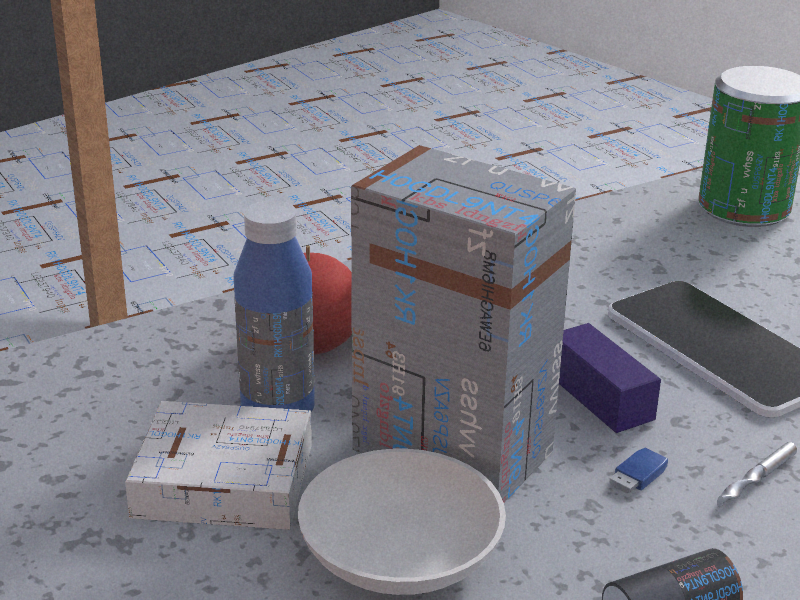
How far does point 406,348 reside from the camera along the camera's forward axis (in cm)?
71.0

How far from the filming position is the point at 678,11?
12.253ft

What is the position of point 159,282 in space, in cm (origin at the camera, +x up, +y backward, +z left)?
(3.7, -276.9, 51.1)

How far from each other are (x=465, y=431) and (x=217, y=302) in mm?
273

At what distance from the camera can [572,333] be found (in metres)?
0.827

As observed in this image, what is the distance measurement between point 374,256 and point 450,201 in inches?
2.18

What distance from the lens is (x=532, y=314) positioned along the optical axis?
68.4cm

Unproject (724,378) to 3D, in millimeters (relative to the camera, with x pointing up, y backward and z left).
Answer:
(-50, -827, -206)

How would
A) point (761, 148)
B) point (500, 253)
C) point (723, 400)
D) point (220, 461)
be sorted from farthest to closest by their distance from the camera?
point (761, 148), point (723, 400), point (220, 461), point (500, 253)

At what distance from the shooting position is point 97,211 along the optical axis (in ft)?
7.912

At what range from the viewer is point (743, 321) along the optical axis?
2.917 feet

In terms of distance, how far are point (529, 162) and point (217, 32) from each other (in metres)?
1.091

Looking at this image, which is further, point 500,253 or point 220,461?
point 220,461

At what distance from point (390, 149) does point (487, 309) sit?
2.763 m

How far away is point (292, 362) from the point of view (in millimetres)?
771

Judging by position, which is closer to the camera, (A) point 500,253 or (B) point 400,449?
(A) point 500,253

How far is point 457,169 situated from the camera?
70.1 cm
